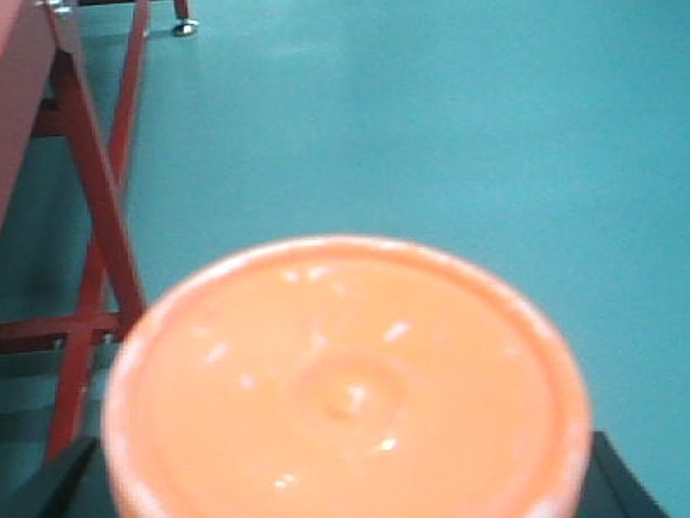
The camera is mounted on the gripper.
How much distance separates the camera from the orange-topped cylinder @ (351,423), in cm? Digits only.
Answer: 8.9
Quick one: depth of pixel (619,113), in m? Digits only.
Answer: 2.039
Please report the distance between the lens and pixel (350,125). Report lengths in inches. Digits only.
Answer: 79.9
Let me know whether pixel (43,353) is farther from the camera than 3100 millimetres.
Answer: No.
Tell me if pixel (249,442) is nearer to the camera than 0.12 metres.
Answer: Yes.
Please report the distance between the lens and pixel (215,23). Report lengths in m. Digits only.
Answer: 2.444
